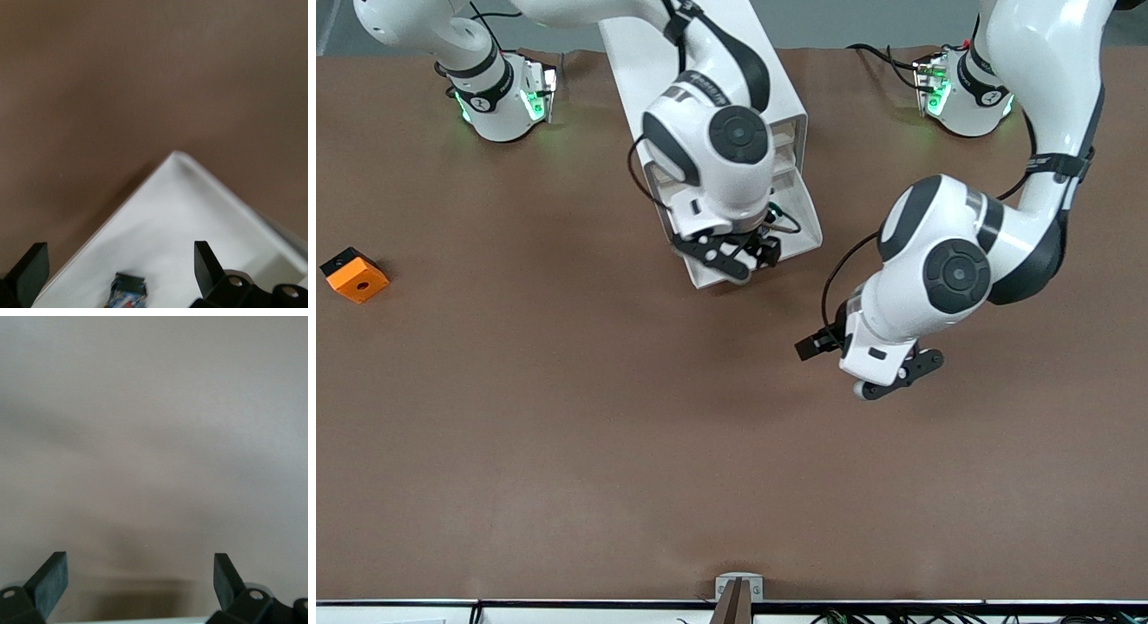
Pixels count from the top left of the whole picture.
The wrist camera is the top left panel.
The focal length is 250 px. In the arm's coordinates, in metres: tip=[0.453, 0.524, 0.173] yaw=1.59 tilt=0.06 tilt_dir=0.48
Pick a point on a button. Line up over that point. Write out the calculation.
Button: pixel (127, 293)
Spot straight below the gripper: (124, 179)
Offset right in the picture ≈ 0.002 m
Offset up in the picture ≈ -0.105 m
Picture right, in the arm's axes = (cos(yaw), sin(yaw)) = (cos(1.59), sin(1.59)) = (-0.019, 1.000)
Picture up, in the arm's axes = (-sin(yaw), cos(yaw)) = (-1.000, -0.019)
Move = offset right · picture right + offset up · picture up = 0.002 · (-0.019, 1.000) + (-0.105) · (-1.000, -0.019) = (0.105, 0.004) m
New position = tip + move = (0.453, 0.524) + (0.105, 0.004) = (0.558, 0.528) m
Length of the move = √(0.105² + 0.004²) = 0.105 m
Lined up before moving (within 0.02 m)? 0.105 ≥ 0.02, so no
